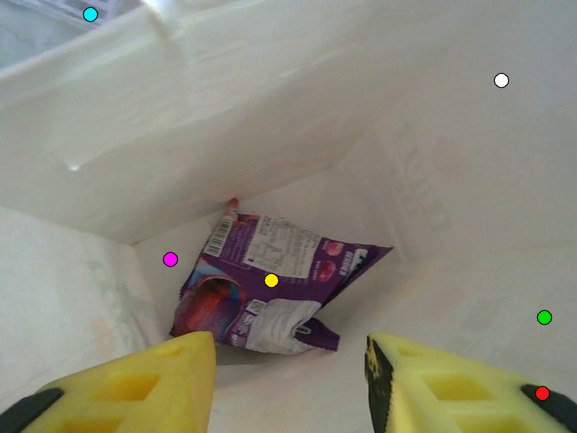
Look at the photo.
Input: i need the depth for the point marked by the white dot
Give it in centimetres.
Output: 15.7 centimetres.
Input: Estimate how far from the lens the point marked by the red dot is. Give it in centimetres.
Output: 6.1 centimetres.
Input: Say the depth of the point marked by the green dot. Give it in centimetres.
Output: 13.9 centimetres.
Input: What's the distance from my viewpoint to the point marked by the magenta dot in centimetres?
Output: 31.5 centimetres.
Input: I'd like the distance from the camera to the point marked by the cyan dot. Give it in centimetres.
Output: 34.0 centimetres.
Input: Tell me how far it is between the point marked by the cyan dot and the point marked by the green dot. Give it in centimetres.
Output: 42.5 centimetres.
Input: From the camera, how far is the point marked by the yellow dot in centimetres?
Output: 28.6 centimetres.
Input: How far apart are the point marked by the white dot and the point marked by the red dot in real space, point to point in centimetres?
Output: 14.2 centimetres.
